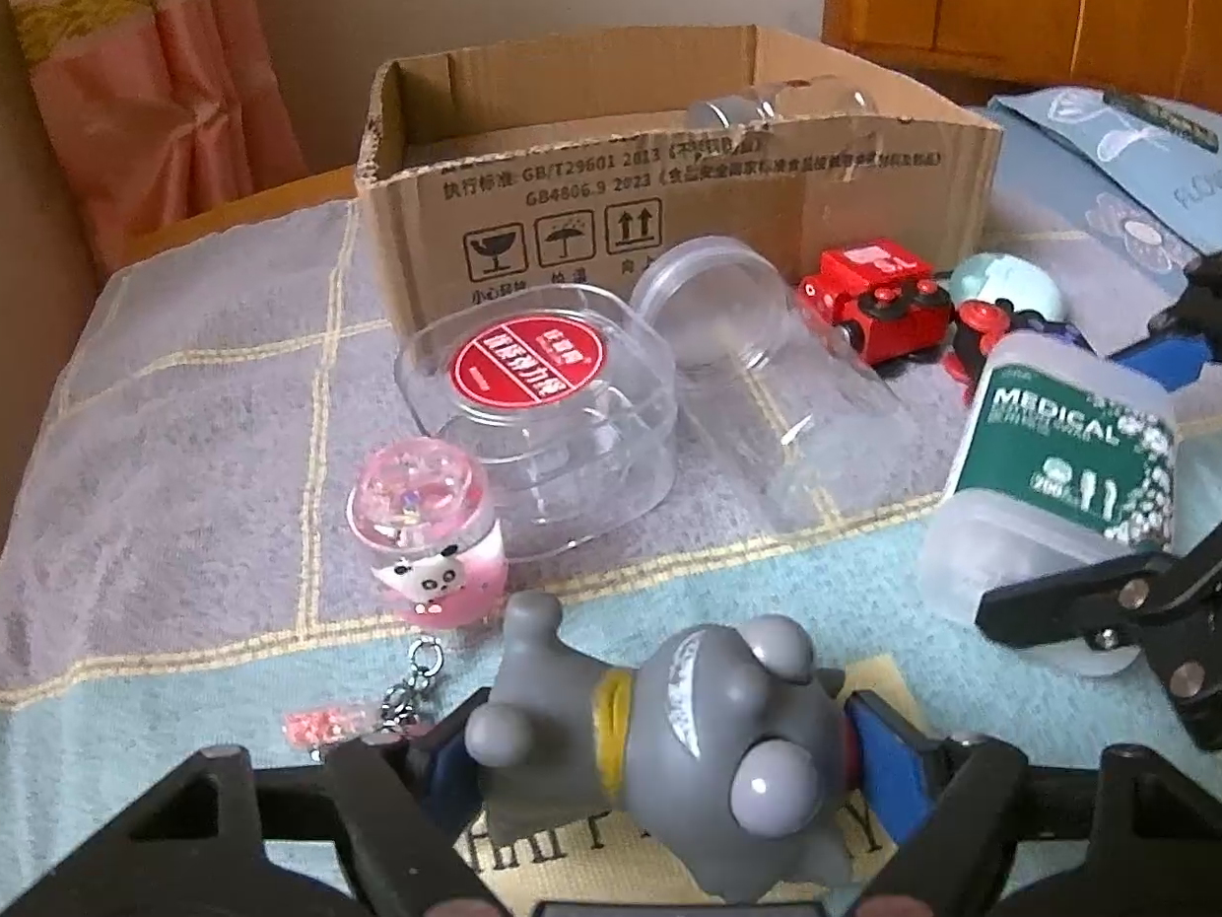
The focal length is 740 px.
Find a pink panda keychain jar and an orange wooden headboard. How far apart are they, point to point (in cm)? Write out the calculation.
Pink panda keychain jar: pixel (421, 509), depth ≈ 15.4 cm
Orange wooden headboard: pixel (1166, 10), depth ≈ 73.0 cm
Difference in the image plane ≈ 114.0 cm
Depth difference = 73.0 - 15.4 = 57.6 cm
Total distance = √(difference in the image plane² + depth difference²) = √(114.0² + 57.6²) = 127.7 cm
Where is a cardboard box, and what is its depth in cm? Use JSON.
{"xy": [536, 162], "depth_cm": 20.8}
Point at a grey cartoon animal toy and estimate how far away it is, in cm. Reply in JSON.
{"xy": [722, 744], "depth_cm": 11.4}
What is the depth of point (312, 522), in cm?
20.9
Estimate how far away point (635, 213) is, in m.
0.234
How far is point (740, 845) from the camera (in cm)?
11.5
